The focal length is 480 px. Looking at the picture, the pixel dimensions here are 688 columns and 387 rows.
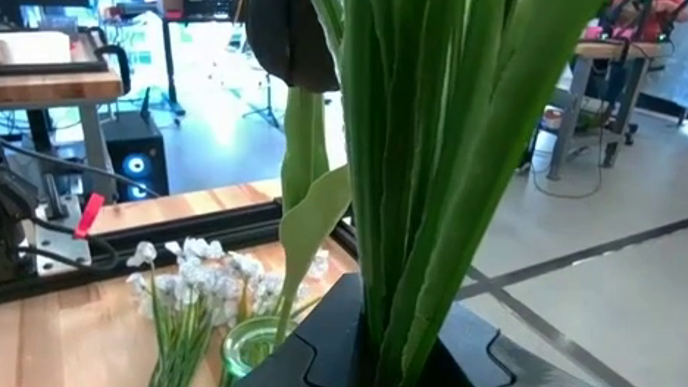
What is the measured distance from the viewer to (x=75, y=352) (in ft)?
1.360

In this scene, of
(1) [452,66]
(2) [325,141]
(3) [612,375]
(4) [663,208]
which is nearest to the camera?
(1) [452,66]

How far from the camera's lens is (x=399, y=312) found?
0.252ft

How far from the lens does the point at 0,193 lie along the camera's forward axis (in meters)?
0.429

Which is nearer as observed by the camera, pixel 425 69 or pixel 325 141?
pixel 425 69

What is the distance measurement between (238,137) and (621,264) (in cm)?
260.3

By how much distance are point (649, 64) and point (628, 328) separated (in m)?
2.156

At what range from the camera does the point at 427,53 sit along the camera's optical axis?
0.070 metres

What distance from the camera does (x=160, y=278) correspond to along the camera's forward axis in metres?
0.453

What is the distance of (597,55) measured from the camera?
9.664ft

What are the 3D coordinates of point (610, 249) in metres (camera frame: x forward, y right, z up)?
(2.373, 1.336, -0.280)

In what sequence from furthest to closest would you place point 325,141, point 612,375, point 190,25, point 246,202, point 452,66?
point 190,25
point 612,375
point 246,202
point 325,141
point 452,66

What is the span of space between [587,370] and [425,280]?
1.843 meters

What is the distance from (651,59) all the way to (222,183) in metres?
2.908

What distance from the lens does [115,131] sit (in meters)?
2.034

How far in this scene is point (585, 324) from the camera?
72.26 inches

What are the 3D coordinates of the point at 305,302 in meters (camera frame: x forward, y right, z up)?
(0.493, -0.040, -0.113)

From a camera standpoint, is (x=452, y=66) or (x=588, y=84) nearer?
(x=452, y=66)

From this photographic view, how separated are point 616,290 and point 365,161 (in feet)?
7.698

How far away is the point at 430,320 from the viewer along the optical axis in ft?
0.244

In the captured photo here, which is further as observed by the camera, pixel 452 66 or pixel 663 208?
pixel 663 208

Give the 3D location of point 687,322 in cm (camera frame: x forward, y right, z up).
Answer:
(187.9, 137.7, -51.9)

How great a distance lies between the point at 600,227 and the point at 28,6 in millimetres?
3169
